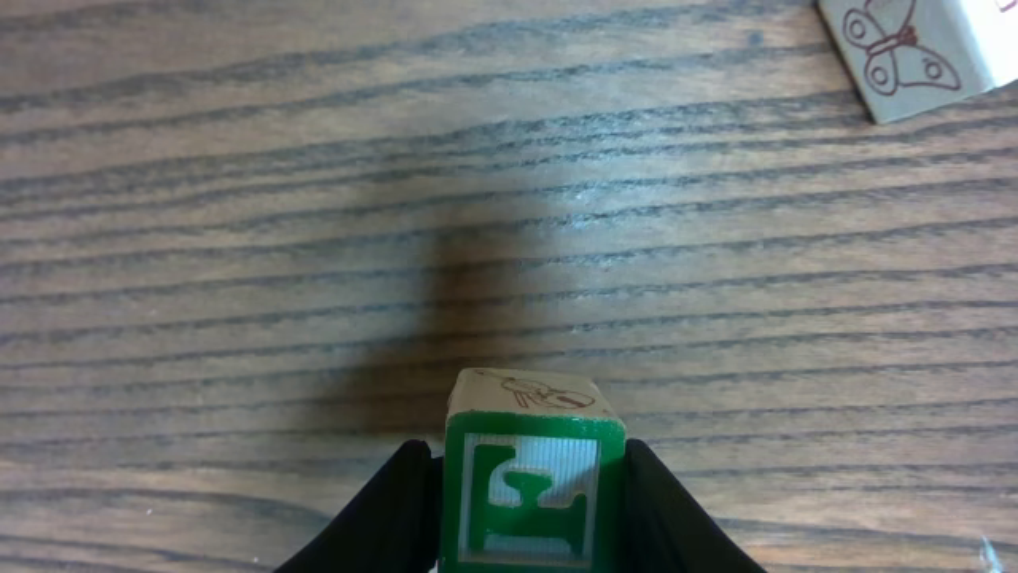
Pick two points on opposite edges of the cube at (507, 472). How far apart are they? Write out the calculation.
Real span ~ 2.7 cm
Edge pixels: (444, 469), (620, 478)
Span in the image = sqrt((620 - 444)**2 + (478 - 469)**2) = 176 px
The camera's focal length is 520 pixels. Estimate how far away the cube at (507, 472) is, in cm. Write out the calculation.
Depth = focal length * real span / span in the image = 520 * 2.7 / 176 = 8.0 cm
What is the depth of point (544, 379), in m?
0.11
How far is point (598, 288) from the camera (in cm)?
11.5
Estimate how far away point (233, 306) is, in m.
0.11
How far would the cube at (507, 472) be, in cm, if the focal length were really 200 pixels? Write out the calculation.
Depth = focal length * real span / span in the image = 200 * 2.7 / 176 = 3.1 cm
